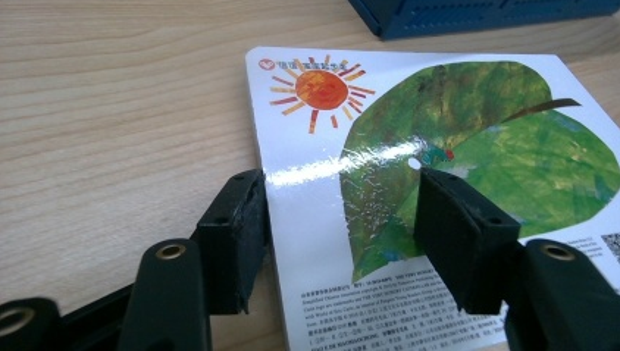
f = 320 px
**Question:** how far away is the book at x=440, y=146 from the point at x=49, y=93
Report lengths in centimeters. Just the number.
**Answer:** 15.3

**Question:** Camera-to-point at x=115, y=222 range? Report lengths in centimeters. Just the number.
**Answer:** 10.1

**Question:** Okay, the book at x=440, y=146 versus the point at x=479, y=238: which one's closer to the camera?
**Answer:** point at x=479, y=238

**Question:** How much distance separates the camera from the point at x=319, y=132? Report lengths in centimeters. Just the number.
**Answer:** 11.7

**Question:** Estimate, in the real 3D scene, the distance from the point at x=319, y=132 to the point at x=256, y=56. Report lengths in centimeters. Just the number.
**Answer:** 4.7

